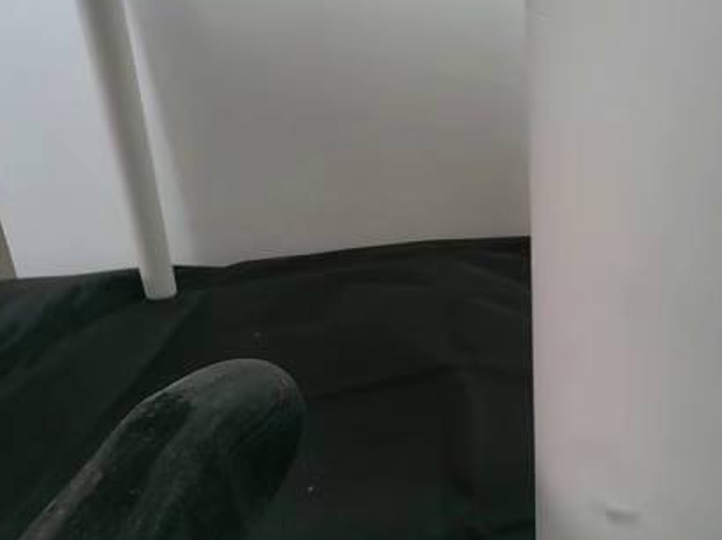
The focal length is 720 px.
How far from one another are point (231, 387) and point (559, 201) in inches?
1.71

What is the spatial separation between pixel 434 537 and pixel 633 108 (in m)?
0.235

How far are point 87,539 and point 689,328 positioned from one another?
5.4 cm

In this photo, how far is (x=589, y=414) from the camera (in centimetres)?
6.3

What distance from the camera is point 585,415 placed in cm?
6.4

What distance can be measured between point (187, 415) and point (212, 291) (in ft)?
1.762

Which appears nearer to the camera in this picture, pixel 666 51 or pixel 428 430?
pixel 666 51

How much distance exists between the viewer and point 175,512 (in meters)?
0.065

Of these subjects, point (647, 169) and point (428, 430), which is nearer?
point (647, 169)

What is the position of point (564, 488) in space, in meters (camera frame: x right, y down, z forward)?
(0.020, 0.022, 0.068)

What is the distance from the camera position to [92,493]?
0.066 m

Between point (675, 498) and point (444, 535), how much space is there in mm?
217

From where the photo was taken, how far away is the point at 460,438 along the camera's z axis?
1.074 feet

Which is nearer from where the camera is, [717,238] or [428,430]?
[717,238]

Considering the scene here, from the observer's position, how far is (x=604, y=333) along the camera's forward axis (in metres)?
0.061

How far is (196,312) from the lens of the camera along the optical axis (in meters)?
0.547

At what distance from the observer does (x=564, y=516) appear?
0.224 feet

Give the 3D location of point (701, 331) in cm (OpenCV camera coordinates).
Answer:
(2.8, 0.5, 5.6)

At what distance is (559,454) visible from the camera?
0.223 feet

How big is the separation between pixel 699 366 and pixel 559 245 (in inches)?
0.63

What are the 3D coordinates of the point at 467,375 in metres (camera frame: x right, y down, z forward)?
(0.060, 0.059, 0.394)
